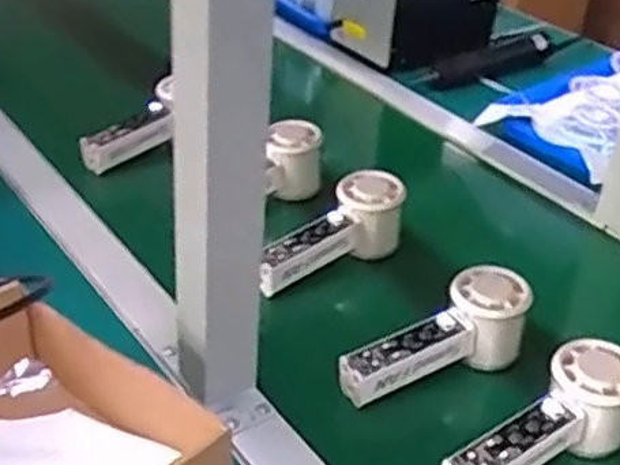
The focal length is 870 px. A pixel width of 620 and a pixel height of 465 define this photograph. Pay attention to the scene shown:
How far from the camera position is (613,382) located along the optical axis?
541mm

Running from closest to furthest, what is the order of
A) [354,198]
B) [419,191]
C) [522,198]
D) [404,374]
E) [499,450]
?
[499,450]
[404,374]
[354,198]
[522,198]
[419,191]

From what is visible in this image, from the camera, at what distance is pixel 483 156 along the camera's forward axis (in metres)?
0.995

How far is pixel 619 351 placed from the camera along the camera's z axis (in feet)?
1.836

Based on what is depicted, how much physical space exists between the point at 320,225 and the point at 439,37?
18.45 inches

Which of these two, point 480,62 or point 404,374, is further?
point 480,62

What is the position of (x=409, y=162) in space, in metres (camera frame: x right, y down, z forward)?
(0.133, -0.093, 1.158)

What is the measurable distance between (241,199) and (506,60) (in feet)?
2.280

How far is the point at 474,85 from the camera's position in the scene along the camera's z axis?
42.63 inches

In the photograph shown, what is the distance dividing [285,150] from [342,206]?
9.5 cm

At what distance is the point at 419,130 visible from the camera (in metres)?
1.139

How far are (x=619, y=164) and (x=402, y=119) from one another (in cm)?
38.2

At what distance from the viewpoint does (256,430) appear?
569 millimetres

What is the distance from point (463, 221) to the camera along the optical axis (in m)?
1.205

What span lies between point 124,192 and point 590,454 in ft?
1.687

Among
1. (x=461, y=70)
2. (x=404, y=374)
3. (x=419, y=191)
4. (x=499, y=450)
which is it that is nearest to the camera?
(x=499, y=450)

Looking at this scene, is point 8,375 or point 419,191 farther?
point 419,191

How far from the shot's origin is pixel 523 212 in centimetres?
93.7

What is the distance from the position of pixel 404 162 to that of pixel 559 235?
30.6 centimetres

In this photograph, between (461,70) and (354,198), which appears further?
(461,70)

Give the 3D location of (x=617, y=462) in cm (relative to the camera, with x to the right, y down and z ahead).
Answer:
(20.2, 15.1, 56.4)

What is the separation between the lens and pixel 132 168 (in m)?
0.850

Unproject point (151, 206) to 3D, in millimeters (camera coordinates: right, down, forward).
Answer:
(-163, -27, 905)
